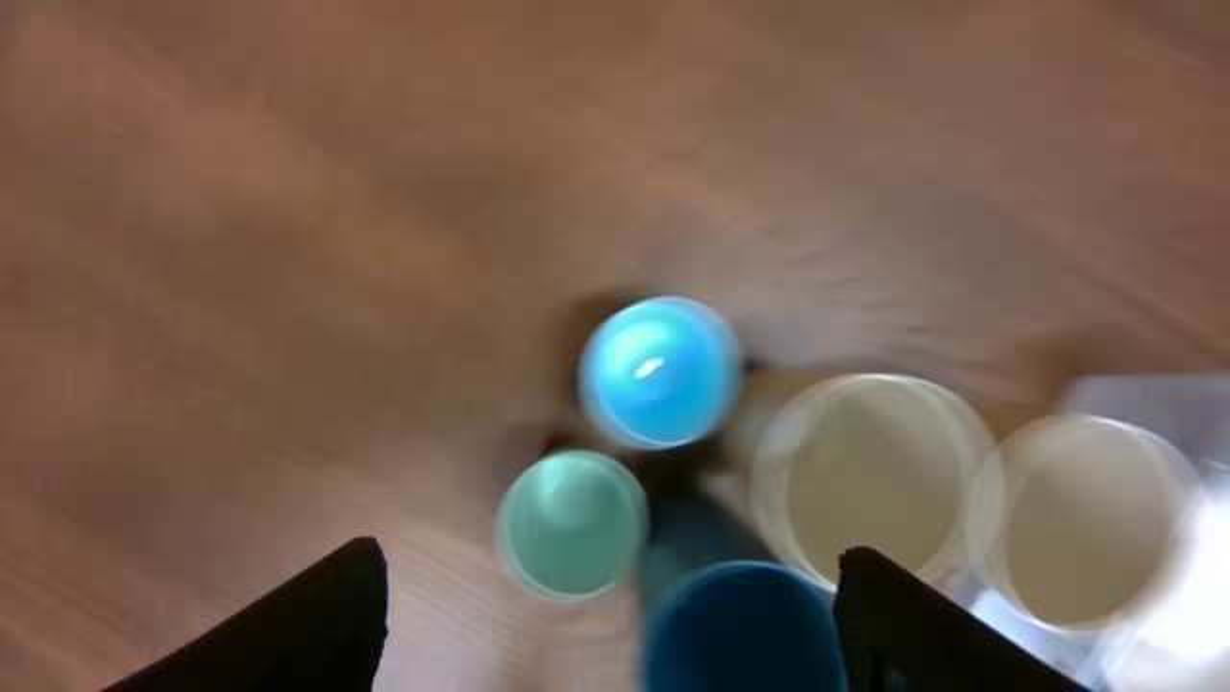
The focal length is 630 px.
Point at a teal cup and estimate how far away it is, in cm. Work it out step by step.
Pixel: (573, 516)
Endpoints: (571, 450), (571, 600)
Size in pixels = 600 - 450 = 150 px
Physical size ≈ 8.0 cm
Depth = focal length * physical size / size in pixels = 630 * 8.0 / 150 = 33.6 cm
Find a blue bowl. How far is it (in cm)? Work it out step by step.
Pixel: (660, 362)
Endpoints: (660, 298), (660, 448)
Size in pixels = 448 - 298 = 150 px
Physical size ≈ 7.9 cm
Depth = focal length * physical size / size in pixels = 630 * 7.9 / 150 = 33.2 cm
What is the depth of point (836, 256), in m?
0.41
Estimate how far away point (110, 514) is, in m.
0.40
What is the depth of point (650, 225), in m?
0.41
